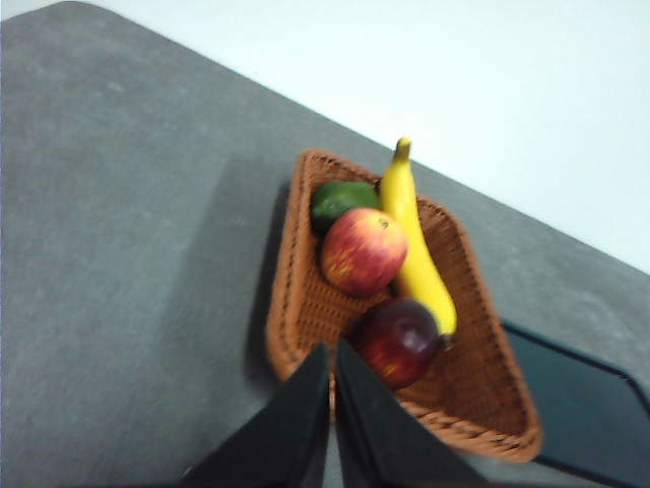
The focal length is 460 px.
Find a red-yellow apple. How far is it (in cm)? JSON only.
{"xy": [367, 244], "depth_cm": 36.3}
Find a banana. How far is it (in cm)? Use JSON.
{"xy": [418, 280], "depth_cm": 40.3}
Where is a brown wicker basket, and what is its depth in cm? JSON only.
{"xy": [472, 401], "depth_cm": 34.3}
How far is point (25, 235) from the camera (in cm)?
30.3
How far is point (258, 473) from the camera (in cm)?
6.9
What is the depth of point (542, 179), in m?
0.804
